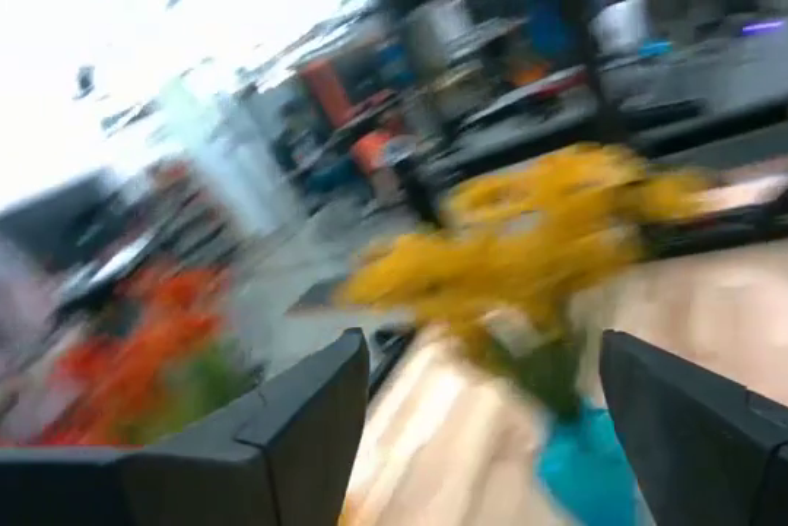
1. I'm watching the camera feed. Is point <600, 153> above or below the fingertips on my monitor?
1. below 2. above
2
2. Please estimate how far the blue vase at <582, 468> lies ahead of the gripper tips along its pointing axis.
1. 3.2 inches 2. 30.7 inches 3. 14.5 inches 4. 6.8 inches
4
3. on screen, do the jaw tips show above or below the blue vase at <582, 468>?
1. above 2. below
1
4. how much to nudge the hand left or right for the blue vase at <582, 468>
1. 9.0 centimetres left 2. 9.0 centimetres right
2
